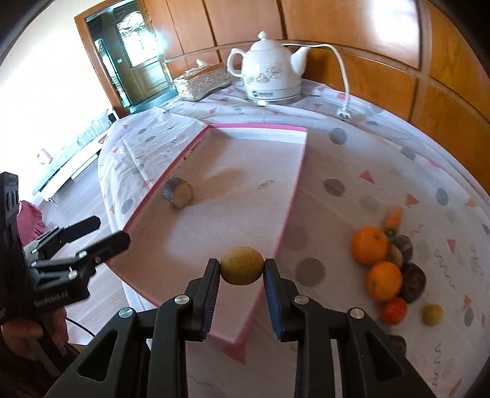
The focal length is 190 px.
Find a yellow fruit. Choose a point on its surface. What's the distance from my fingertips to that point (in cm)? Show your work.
Where the fingertips would meet: pixel (242, 265), depth ≈ 12.9 cm
Yellow fruit: pixel (242, 265), depth ≈ 11.1 cm
Forward = object depth − fingertip depth = 11.1 − 12.9 = -1.8 cm
Right of the fingertips ≈ 0.0 cm
Down from the fingertips ≈ -0.5 cm
Distance = √(forward² + right² + down²) = √((-1.8)² + 0.0² + (-0.5)²) = 1.9 cm
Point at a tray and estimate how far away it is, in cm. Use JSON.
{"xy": [242, 170], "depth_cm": 27.2}
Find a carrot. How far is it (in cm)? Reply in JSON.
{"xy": [392, 223], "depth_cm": 17.0}
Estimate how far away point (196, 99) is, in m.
0.543
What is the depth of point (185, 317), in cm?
7.0
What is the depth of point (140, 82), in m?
2.915
